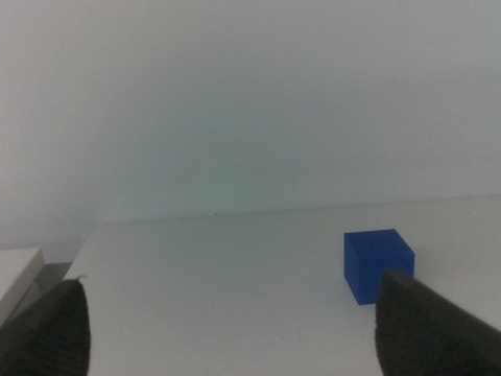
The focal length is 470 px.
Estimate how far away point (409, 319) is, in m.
0.099
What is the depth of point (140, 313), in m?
0.473
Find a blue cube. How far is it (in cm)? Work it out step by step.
Pixel: (378, 252)
Edges: (345, 269), (413, 263)
Span in the image = √((413 − 345)² + (269 − 263)²) = 68 px
Actual span ≈ 6.6 cm
Distance from the camera = focal length × actual span ÷ span in the image = 470 × 6.6 ÷ 68 = 45.6 cm
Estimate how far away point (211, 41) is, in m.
0.583
